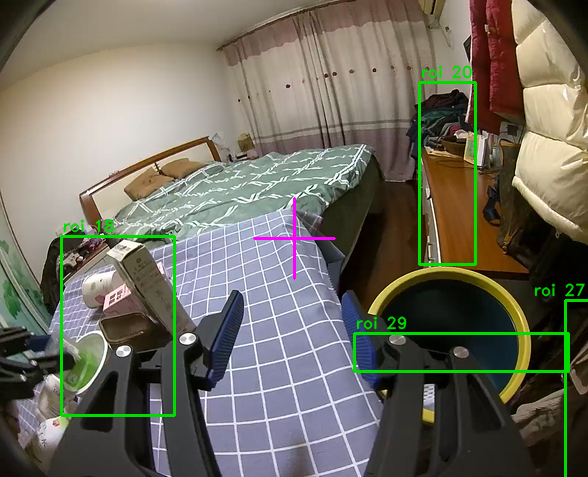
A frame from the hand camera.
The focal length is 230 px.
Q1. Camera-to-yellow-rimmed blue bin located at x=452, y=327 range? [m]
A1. ~0.29 meters.

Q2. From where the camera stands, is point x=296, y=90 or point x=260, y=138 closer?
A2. Point x=296, y=90.

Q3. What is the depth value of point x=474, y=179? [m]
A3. ~0.85 meters.

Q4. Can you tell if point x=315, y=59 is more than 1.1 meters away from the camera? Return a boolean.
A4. True

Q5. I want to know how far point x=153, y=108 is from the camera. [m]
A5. ~2.02 meters.

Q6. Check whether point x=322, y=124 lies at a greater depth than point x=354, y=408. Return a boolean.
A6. True

